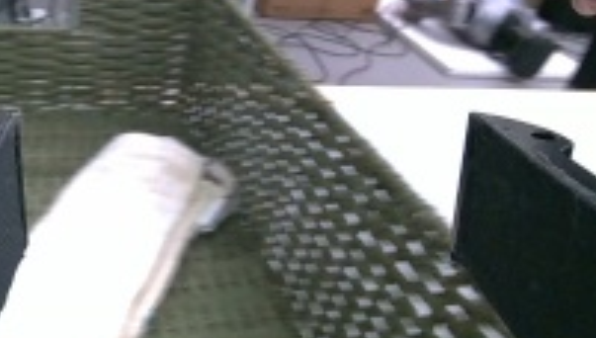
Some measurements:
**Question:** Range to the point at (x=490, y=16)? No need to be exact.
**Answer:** It's about 266 cm away.

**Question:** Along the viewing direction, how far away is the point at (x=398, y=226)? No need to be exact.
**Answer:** 27 cm.

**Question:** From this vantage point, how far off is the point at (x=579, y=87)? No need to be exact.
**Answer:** The point at (x=579, y=87) sits about 165 cm away.

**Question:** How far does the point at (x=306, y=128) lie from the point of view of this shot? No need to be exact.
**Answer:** Looks like 33 cm.

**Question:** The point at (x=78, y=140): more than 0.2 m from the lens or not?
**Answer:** yes

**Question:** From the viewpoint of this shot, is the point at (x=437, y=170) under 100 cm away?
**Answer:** yes

